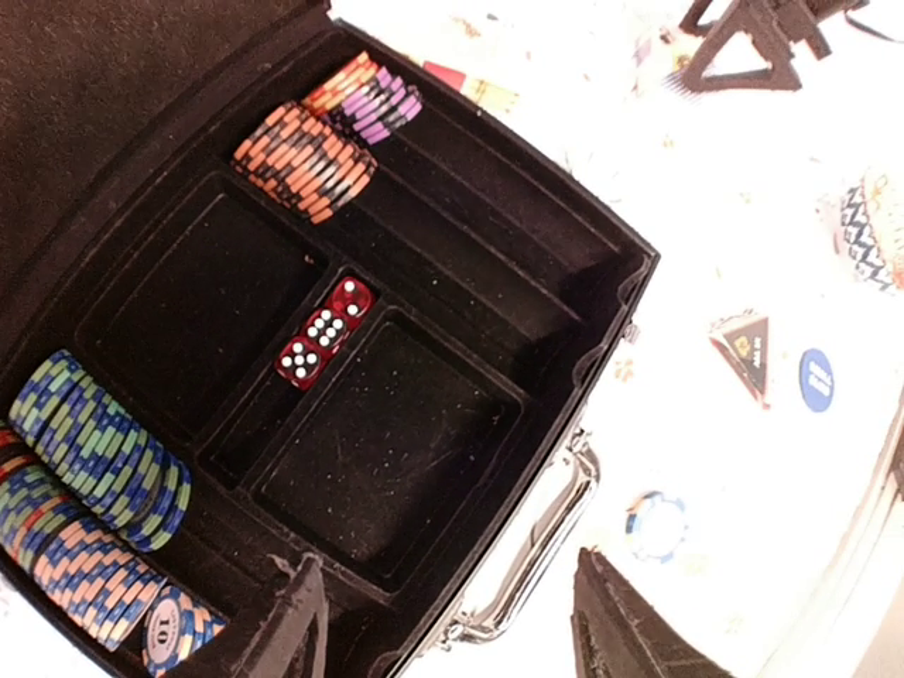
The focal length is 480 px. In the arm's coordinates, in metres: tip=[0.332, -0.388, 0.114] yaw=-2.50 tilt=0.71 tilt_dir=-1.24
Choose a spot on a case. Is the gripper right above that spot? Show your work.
Case: pixel (353, 500)
Going straight down, the gripper lands at: (386, 510)
Gap right in the picture ~ -0.013 m
Gap up in the picture ~ 0.004 m
Picture right, in the arm's axes = (cos(yaw), sin(yaw)) = (cos(-2.50), sin(-2.50)) = (-0.801, -0.598)
Picture up, in the arm's axes = (-sin(yaw), cos(yaw)) = (0.598, -0.801)
Move = gap right * picture right + gap up * picture up = -0.013 * (-0.801, -0.598) + 0.004 * (0.598, -0.801) = (0.013, 0.005) m
New position = tip + move = (0.332, -0.388) + (0.013, 0.005) = (0.345, -0.383) m
Distance to move = sqrt(0.013**2 + 0.005**2) = 0.014 m
Lined up (within 0.02 m)? 0.014 < 0.02, so yes
